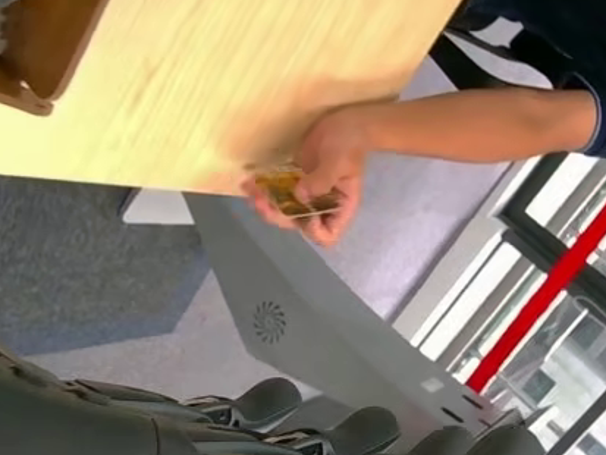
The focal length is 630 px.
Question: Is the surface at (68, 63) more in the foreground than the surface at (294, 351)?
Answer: Yep.

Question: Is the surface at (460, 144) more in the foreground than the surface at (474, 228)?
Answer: Yep.

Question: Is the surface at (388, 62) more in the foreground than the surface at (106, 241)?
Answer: Yep.

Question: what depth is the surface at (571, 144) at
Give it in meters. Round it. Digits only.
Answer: 0.67

